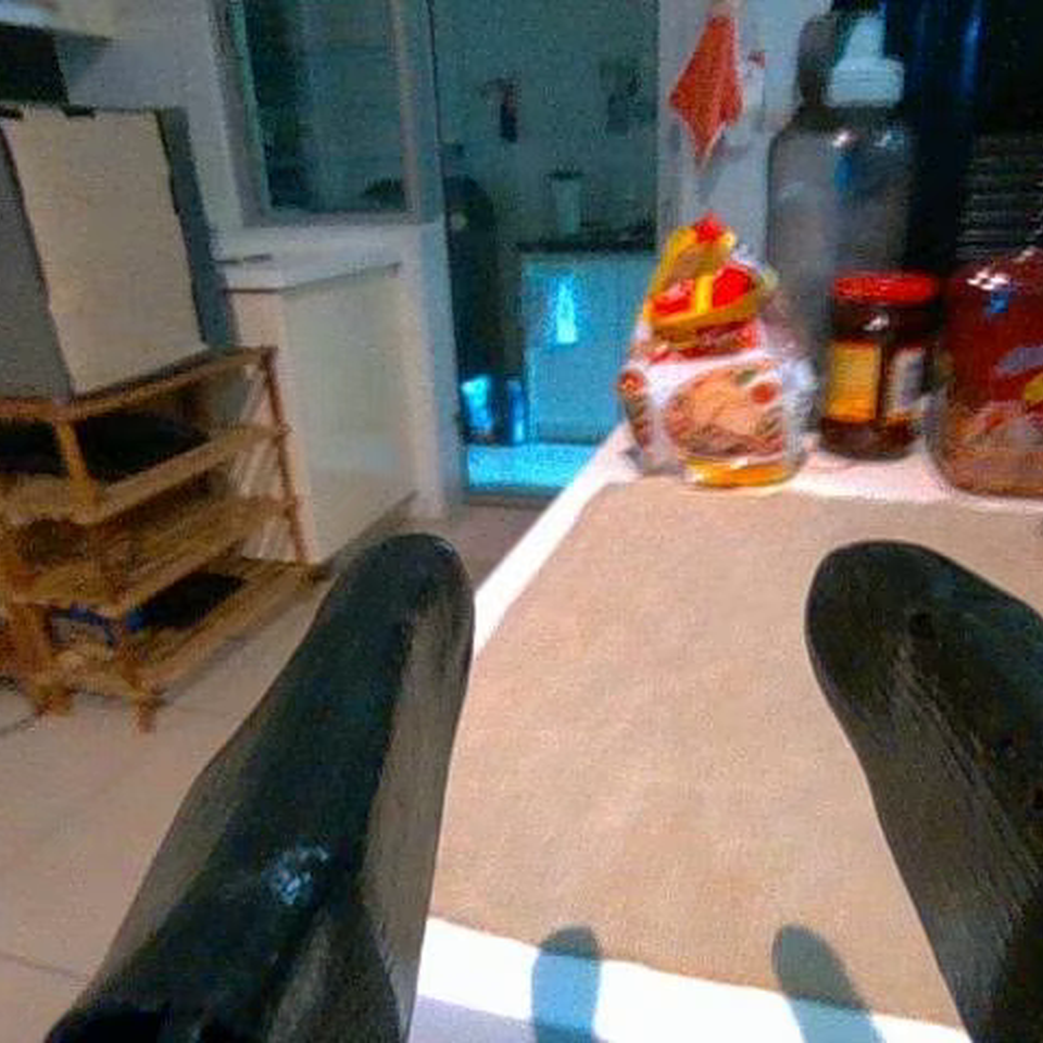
Question: Please work out how wide the red-lidded jar is. Tell me briefly.
Answer: 2.2 inches or so.

Question: Estimate the actual length of the red-lidded jar. Answer in a sentence.
Answer: It's 4.3 inches long.

Question: Please tell me the depth of the red-lidded jar as seen from the camera. Tell me briefly.
Answer: About 20.0 inches from the camera.

